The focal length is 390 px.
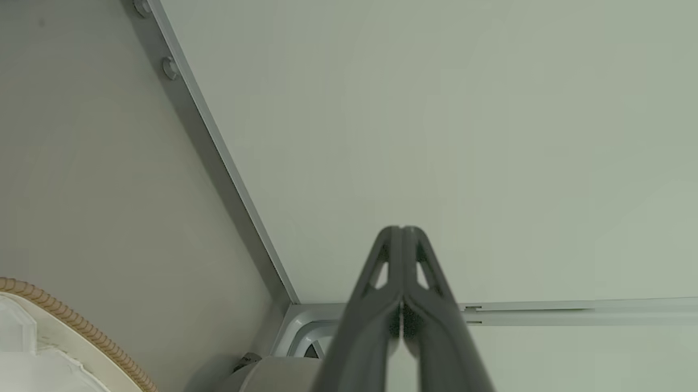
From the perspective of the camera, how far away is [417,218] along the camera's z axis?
2.400 ft

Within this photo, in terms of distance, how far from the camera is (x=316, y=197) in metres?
0.774

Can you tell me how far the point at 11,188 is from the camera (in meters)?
0.497

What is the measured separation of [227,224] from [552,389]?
0.865m

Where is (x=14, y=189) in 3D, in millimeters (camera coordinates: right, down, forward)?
(-400, -8, 500)

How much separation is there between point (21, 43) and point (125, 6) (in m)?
0.224

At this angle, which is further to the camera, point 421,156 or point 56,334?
point 421,156

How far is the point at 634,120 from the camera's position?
554mm

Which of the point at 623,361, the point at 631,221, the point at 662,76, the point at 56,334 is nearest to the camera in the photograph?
the point at 56,334

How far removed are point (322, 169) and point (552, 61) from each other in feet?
1.356

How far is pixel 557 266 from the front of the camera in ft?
2.324

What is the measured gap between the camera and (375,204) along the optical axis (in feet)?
2.462

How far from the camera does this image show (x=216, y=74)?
2.312 ft

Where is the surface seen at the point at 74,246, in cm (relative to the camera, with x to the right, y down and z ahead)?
(-37.0, 6.9, 55.3)

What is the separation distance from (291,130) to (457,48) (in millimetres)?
307

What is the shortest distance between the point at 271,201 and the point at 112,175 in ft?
0.882

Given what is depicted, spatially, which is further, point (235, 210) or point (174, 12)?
point (235, 210)

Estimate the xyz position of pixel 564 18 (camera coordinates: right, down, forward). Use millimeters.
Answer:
(290, -242, 527)

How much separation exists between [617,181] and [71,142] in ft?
2.697

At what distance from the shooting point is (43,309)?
344 mm

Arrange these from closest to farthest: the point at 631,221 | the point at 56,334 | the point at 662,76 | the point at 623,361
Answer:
1. the point at 56,334
2. the point at 662,76
3. the point at 631,221
4. the point at 623,361

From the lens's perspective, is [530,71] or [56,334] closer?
[56,334]

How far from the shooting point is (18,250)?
1.597 feet
